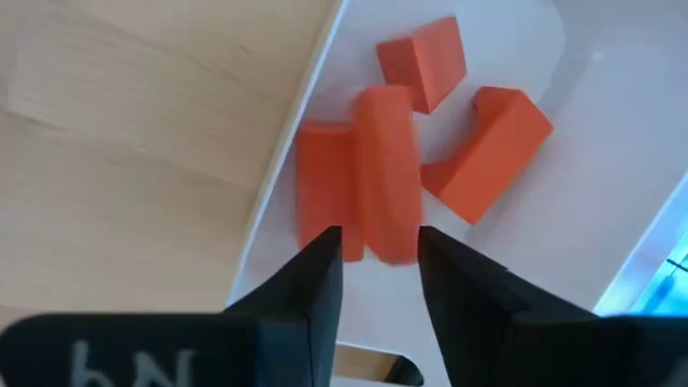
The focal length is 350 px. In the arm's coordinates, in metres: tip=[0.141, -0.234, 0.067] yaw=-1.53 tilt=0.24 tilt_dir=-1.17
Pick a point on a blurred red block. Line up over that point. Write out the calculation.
Blurred red block: pixel (386, 173)
Spot straight below the gripper: (341, 207)
Error right in the image ≈ 0.012 m
Error up in the image ≈ 0.020 m
Image right, in the arm's axes = (cos(yaw), sin(yaw)) = (cos(-1.53), sin(-1.53)) = (0.041, -0.999)
Image up, in the arm's axes = (-sin(yaw), cos(yaw)) = (0.999, 0.041)
Move = error right × image right + error up × image up = 0.012 × (0.041, -0.999) + 0.020 × (0.999, 0.041) = (0.020, -0.011) m
Goal = tip + move = (0.141, -0.234) + (0.020, -0.011) = (0.161, -0.245) m
Length of the move = √(0.020² + (-0.011)²) = 0.023 m
Lined up to begin with (within 0.02 m)? 0.023 ≥ 0.02, so no
